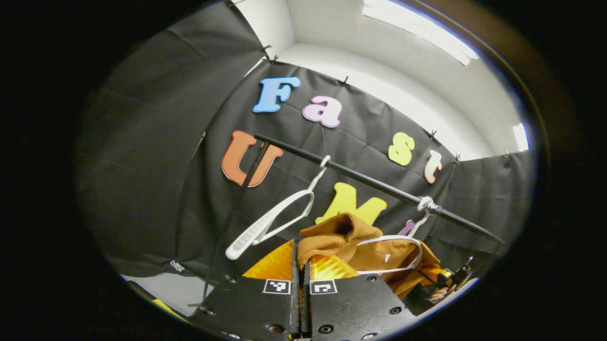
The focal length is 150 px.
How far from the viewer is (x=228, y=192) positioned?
0.718m

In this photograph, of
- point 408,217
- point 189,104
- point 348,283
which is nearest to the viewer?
point 348,283

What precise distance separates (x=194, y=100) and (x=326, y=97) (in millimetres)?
726

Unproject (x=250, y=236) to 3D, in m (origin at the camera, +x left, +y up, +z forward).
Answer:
(0.060, -0.082, 0.153)

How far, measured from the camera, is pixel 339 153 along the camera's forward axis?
72.8cm

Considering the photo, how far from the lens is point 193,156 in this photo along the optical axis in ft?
2.343

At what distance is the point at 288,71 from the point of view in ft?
2.606

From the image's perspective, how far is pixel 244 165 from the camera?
2.406 ft

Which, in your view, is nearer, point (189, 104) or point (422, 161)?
point (189, 104)

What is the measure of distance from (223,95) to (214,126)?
21.1 cm

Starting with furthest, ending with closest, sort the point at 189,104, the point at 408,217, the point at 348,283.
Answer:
1. the point at 408,217
2. the point at 189,104
3. the point at 348,283

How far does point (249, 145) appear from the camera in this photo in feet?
2.420

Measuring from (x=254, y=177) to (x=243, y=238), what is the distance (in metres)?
0.595

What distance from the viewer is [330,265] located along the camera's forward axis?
0.284 feet

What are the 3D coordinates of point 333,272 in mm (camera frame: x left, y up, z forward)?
(-20, -73, 78)

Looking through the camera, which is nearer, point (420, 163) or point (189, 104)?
point (189, 104)

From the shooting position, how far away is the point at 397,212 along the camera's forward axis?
68.5cm

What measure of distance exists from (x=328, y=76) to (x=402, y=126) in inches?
23.10

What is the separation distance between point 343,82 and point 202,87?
2.715 feet

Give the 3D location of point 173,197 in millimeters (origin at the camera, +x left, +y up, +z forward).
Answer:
(726, -156, 611)

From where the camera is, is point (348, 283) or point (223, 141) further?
point (223, 141)

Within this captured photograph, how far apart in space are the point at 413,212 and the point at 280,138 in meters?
0.890

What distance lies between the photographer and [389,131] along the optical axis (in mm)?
729
